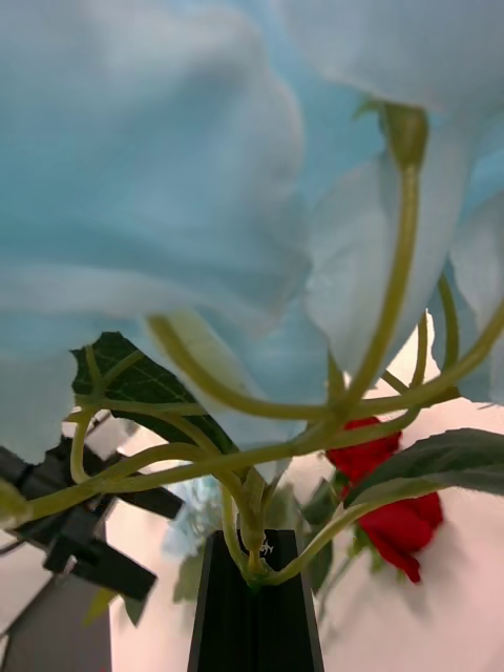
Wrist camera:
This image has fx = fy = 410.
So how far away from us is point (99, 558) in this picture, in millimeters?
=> 318 mm from the camera.
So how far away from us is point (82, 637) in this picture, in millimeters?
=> 2000 mm from the camera.
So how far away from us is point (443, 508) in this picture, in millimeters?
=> 340 mm from the camera.
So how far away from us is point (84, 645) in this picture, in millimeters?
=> 1947 mm from the camera.
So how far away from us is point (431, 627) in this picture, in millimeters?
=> 293 mm from the camera.
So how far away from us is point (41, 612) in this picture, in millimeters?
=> 2476 mm from the camera.
